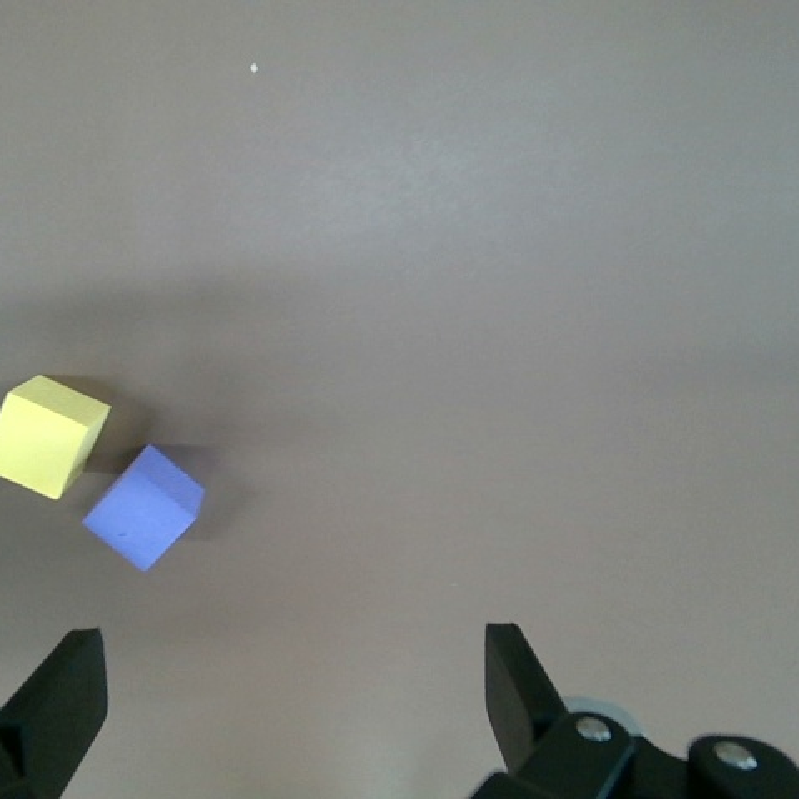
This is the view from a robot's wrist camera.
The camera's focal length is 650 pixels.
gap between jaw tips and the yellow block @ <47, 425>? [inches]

13.8 inches

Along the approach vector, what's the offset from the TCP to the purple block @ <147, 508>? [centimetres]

30.8 centimetres

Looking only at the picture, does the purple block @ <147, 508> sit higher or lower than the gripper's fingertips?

higher

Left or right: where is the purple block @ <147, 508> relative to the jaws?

left

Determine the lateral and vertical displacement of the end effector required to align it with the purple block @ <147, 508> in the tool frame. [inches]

left 5.0 inches; down 2.2 inches

